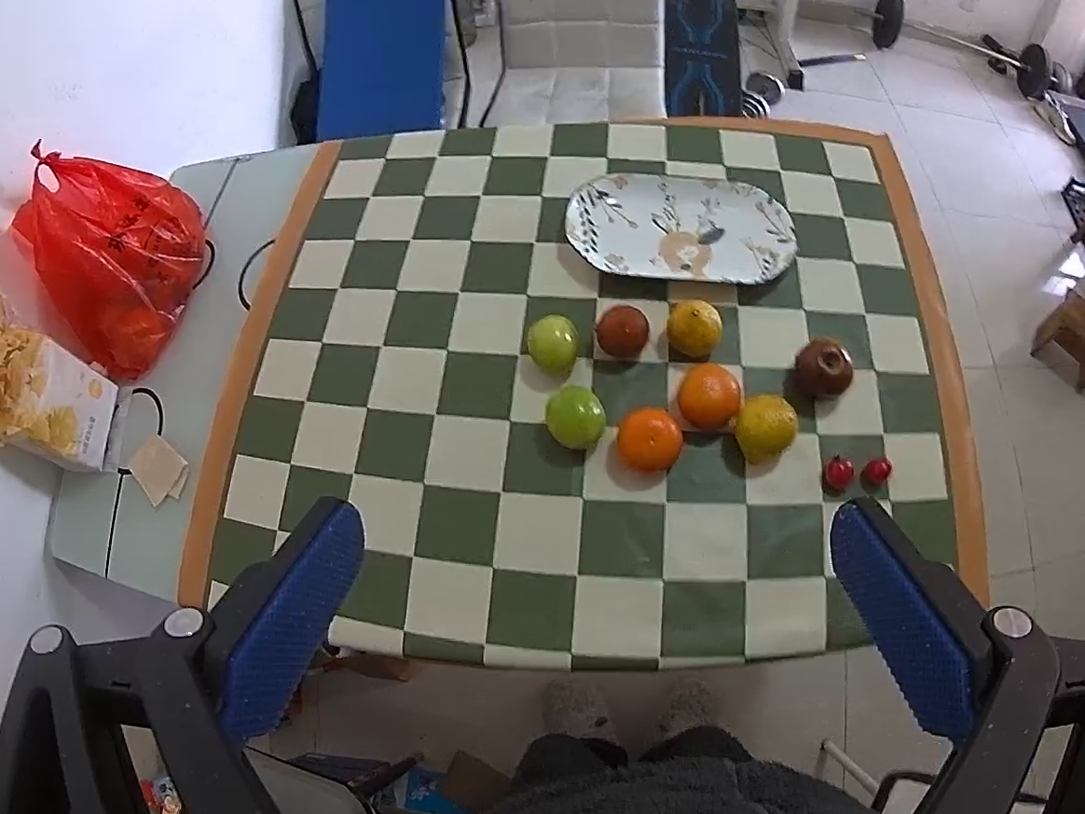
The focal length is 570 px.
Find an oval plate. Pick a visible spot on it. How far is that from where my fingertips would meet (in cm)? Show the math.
Where the fingertips would meet: at (593, 482), depth ≈ 13.1 cm
Oval plate: at (681, 229), depth ≈ 69.1 cm
Forward = object depth − fingertip depth = 69.1 − 13.1 = 56.0 cm
Right of the fingertips ≈ 10.8 cm
Down from the fingertips ≈ -16.2 cm
Total distance = √(forward² + right² + down²) = √(56.0² + 10.8² + (-16.2)²) = 59.3 cm
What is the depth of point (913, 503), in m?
0.53
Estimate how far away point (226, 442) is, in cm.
56.6
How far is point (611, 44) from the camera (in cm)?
129.2
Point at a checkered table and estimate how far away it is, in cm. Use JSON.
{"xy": [442, 539], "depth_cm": 52.3}
